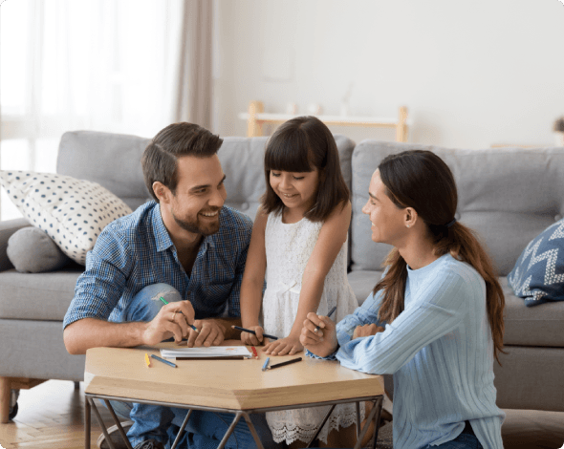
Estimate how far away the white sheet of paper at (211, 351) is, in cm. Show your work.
Opposite edges: (160, 352), (251, 352)
Real size ~ 18.2 cm
Size in the image = 251 - 160 = 91 px
Focal length ~ 1480 px
Depth = focal length * real size / size in the image = 1480 * 18.2 / 91 = 296.0 cm
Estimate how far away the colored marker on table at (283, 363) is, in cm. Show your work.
Opposite edges: (269, 368), (302, 358)
Real size ~ 6.8 cm
Size in the image = sqrt((302 - 269)**2 + (368 - 358)**2) = 34 px
Depth = focal length * real size / size in the image = 1480 * 6.8 / 34 = 296.0 cm
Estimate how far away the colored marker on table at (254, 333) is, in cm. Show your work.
Opposite edges: (231, 326), (278, 339)
Real size ~ 10.1 cm
Size in the image = sqrt((278 - 231)**2 + (339 - 326)**2) = 49 px
Depth = focal length * real size / size in the image = 1480 * 10.1 / 49 = 305.1 cm
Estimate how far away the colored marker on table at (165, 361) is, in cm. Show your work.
Opposite edges: (151, 355), (177, 366)
Real size ~ 5.6 cm
Size in the image = sqrt((177 - 151)**2 + (366 - 355)**2) = 28 px
Depth = focal length * real size / size in the image = 1480 * 5.6 / 28 = 296.0 cm
